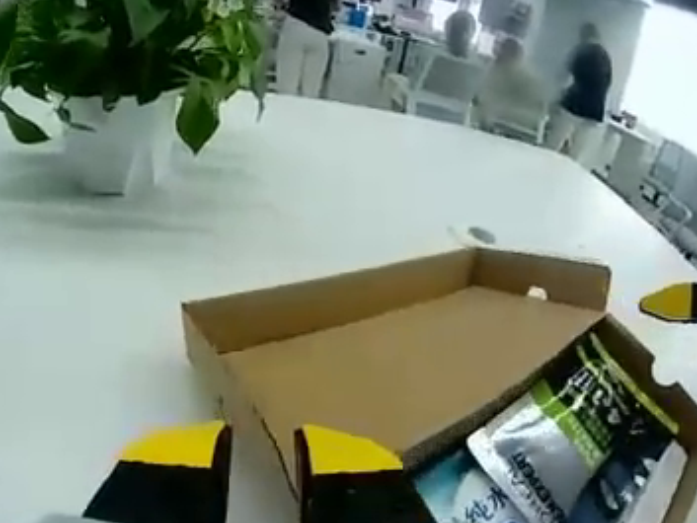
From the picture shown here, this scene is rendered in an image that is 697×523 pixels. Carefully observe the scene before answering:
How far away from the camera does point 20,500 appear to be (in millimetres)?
154

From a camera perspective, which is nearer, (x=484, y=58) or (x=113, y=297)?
(x=113, y=297)

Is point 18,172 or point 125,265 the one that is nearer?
point 125,265

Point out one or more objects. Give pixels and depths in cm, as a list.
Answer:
- brown cardboard shoe box (403,362): 25.8 cm
- blue-and-white pack (472,500): 19.7 cm
- grey-and-green pouch (581,431): 23.0 cm

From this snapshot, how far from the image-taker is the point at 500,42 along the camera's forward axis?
3.166 meters

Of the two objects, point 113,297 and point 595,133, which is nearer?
point 113,297

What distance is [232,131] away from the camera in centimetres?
66.8

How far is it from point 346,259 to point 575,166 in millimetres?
989

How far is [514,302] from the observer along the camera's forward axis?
1.161 feet

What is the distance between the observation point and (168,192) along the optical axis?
1.517 feet

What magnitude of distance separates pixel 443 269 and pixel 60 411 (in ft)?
1.110

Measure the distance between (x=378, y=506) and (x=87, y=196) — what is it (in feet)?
1.575

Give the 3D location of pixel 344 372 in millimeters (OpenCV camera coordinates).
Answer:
(-1, 67, 249)

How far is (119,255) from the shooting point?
13.74 inches

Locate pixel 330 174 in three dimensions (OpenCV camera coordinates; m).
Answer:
(-0.024, -0.127, 0.603)

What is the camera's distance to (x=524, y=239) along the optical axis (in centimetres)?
57.9

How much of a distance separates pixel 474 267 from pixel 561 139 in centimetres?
345.6

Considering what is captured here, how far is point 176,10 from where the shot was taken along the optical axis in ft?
0.966
